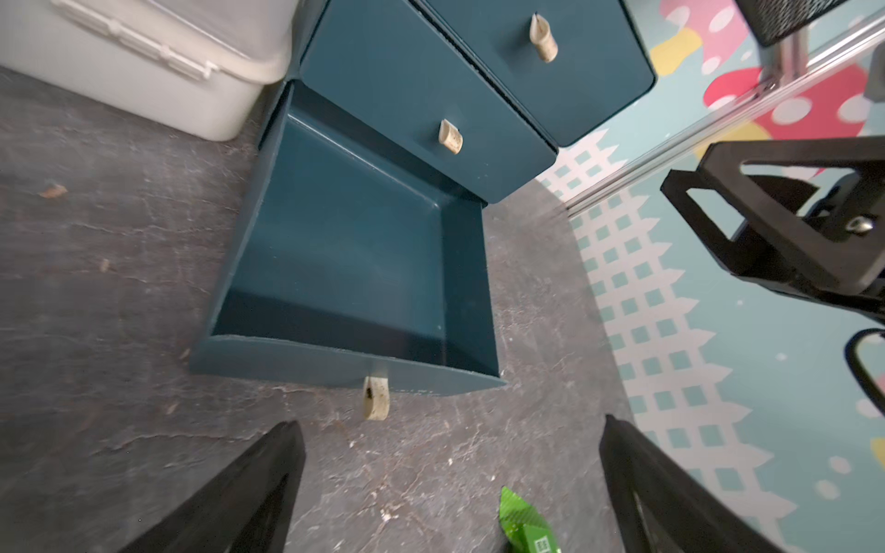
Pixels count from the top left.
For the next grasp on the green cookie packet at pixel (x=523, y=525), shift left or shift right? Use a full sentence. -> The lateral correction needed for the green cookie packet at pixel (x=523, y=525) is to the right.
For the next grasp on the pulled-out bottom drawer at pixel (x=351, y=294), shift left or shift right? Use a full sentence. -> The lateral correction needed for the pulled-out bottom drawer at pixel (x=351, y=294) is to the left.
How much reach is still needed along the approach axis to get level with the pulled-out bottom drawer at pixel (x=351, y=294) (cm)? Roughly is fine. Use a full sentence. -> In the gripper's forward direction, the gap from the tips to the pulled-out bottom drawer at pixel (x=351, y=294) measures 14 cm.
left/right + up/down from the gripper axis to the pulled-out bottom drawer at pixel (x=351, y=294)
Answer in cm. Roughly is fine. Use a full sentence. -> Aligning the claw with the pulled-out bottom drawer at pixel (x=351, y=294) in the gripper frame takes 7 cm left and 4 cm down.
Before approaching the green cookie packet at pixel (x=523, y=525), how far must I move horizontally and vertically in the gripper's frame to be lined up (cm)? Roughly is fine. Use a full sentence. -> In gripper coordinates, pointing the fingers straight at the green cookie packet at pixel (x=523, y=525) calls for a shift of 6 cm right and 20 cm down.
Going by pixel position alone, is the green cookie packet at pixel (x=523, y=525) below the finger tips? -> Yes.
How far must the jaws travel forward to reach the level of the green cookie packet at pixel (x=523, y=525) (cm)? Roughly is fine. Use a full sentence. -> Along the gripper's pointing direction, the green cookie packet at pixel (x=523, y=525) lies ahead of the fingertips by 8 cm.
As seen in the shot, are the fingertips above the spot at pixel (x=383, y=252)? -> No.
